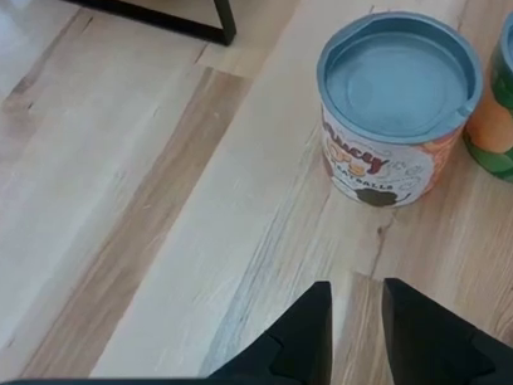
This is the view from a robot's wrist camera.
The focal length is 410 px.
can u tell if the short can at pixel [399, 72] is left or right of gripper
right
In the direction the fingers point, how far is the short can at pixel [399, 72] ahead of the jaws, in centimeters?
8.4 centimeters
